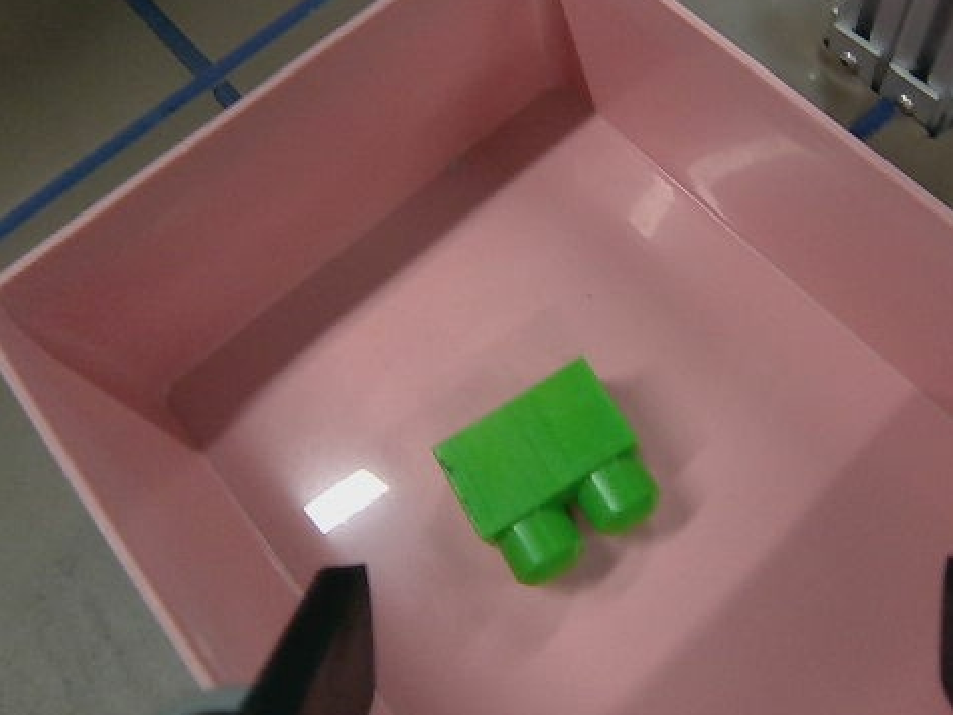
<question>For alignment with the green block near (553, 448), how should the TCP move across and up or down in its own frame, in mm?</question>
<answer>left: 22 and down: 30</answer>
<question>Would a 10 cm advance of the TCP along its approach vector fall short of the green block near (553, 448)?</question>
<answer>yes</answer>
